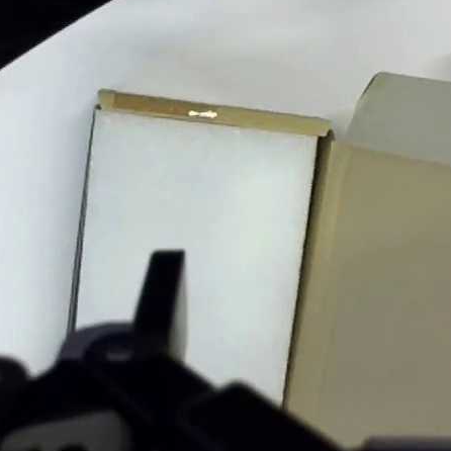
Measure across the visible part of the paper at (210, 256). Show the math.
Actual size ≈ 11.6 cm
Edges: (82, 238), (298, 269)
Size in the image = √((298 - 82)² + (269 - 238)²) = 218 px
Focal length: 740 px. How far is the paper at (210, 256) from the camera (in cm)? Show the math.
Depth = focal length · actual size / size in the image = 740 · 11.6 / 218 = 39.4 cm
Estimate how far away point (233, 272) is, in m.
0.40
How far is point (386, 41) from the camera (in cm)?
42.3
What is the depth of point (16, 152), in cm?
40.5
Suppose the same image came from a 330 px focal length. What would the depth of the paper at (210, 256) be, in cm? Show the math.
Depth = focal length · actual size / size in the image = 330 · 11.6 / 218 = 17.6 cm
